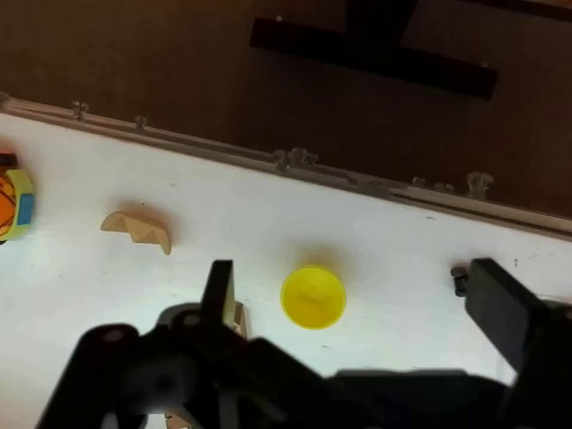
So how far away from us is the spot at pixel (448, 153) in this picture? Answer in metres.
around 1.065 m
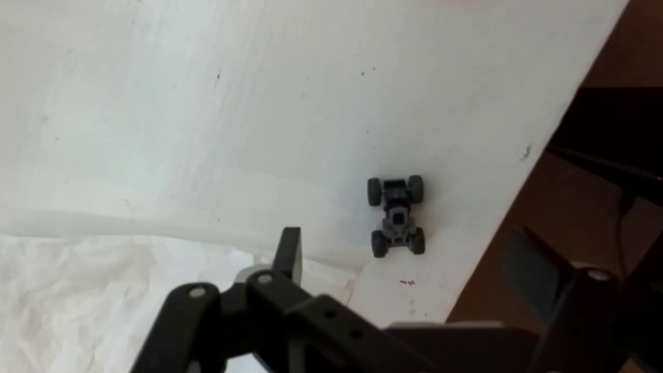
So how far away from us is the spot at pixel (614, 230) in this picture? Answer in metres.
around 1.004 m
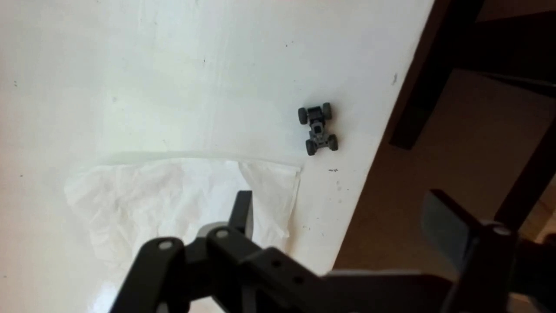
So how far away from us is the spot at pixel (134, 67) in this picture? Answer in metres.
around 0.249 m
